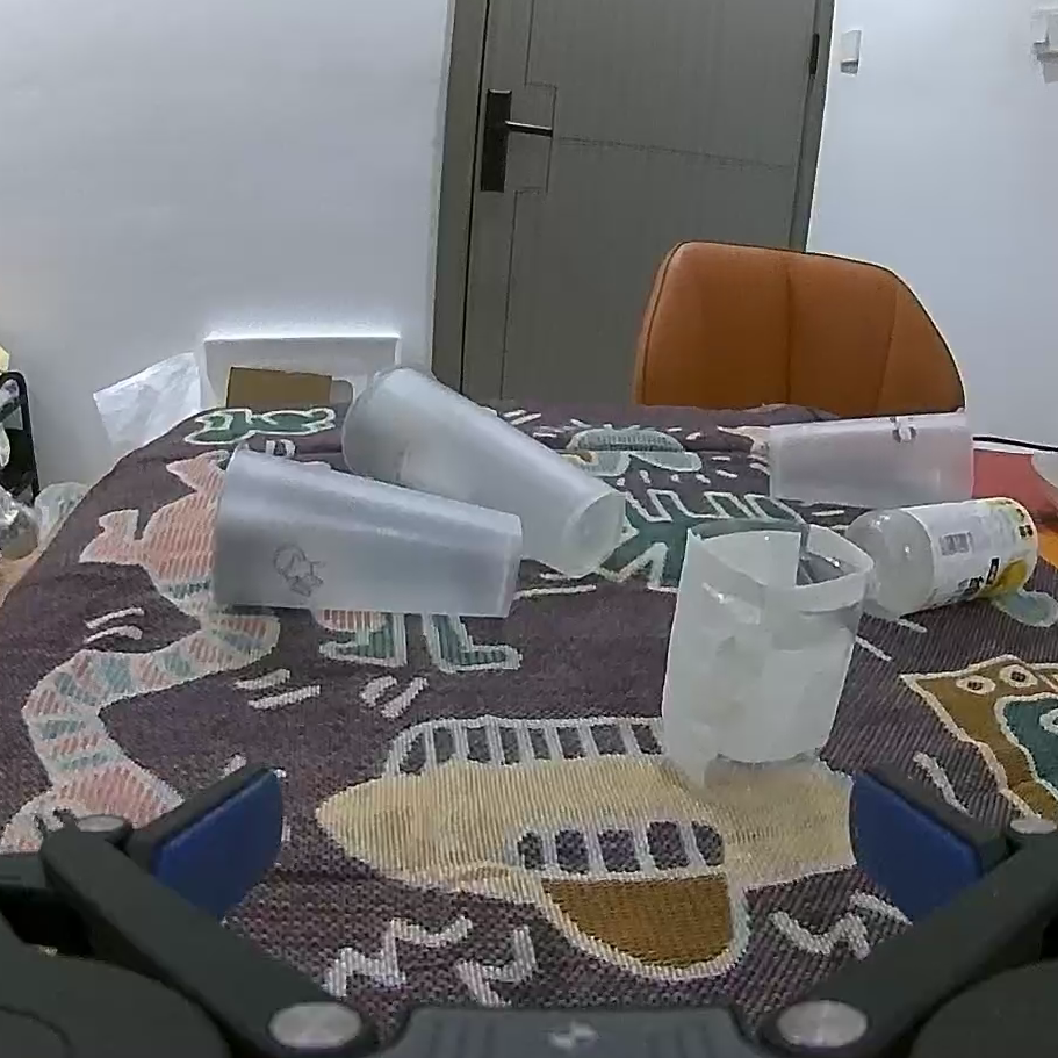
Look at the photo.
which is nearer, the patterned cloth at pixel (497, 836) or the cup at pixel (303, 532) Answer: The patterned cloth
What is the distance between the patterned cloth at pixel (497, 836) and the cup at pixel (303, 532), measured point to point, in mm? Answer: 177 mm
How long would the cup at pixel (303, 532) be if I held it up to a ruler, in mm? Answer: 148 mm
